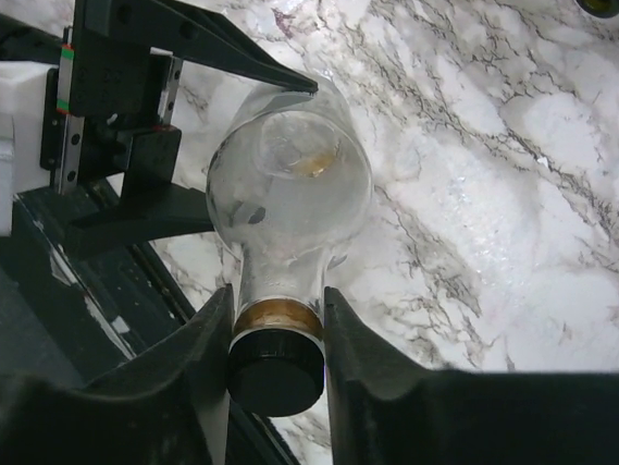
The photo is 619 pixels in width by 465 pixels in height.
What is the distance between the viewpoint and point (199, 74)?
36.3 centimetres

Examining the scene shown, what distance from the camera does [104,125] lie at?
0.734ft

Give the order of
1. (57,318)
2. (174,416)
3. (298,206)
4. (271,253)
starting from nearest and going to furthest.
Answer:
(174,416) < (271,253) < (298,206) < (57,318)

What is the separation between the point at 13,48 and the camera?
22.4 cm

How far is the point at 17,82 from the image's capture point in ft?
0.563

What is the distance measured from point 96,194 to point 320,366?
34.9 centimetres

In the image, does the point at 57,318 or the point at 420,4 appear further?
the point at 57,318

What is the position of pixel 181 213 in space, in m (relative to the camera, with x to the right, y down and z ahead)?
(-0.078, -0.011, 0.258)

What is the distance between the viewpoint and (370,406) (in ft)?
0.144

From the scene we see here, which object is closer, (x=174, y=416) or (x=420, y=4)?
(x=174, y=416)

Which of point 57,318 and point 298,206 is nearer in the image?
point 298,206

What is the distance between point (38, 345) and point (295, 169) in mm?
371

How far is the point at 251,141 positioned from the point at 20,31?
0.150 meters

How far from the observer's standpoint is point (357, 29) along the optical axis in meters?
0.339

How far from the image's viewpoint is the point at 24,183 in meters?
0.196

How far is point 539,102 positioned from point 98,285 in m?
0.411

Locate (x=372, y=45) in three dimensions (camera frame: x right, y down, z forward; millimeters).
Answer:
(50, -147, 339)

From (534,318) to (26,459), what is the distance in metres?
0.372

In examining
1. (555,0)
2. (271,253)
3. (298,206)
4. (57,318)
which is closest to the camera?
(271,253)

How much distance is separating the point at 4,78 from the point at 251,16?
0.753 feet

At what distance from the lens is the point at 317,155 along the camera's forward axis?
0.203m

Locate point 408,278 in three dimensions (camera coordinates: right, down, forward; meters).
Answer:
(0.082, 0.038, 0.354)

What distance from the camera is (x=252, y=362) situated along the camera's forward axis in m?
0.111
